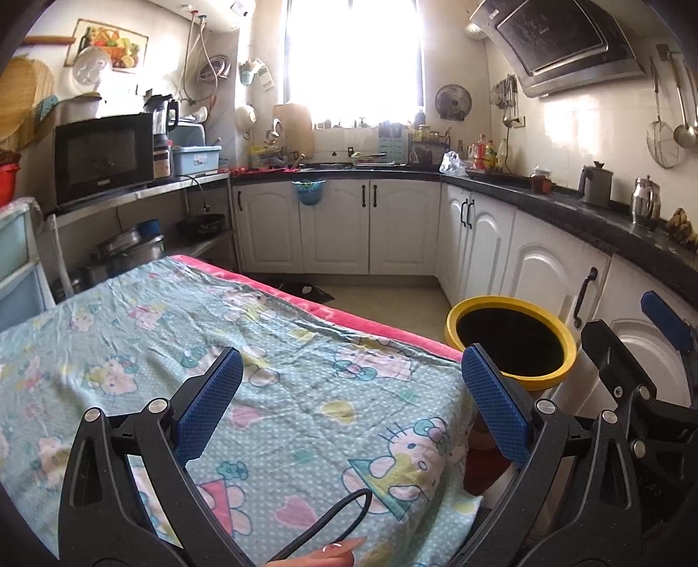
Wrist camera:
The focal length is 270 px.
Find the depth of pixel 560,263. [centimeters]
45.6 centimeters
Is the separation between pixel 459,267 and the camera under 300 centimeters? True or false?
True
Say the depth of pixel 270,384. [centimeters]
27.2 centimeters
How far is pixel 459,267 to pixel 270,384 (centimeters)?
110.6 centimeters
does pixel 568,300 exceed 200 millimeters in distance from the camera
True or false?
True
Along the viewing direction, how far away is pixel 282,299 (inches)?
16.9 inches
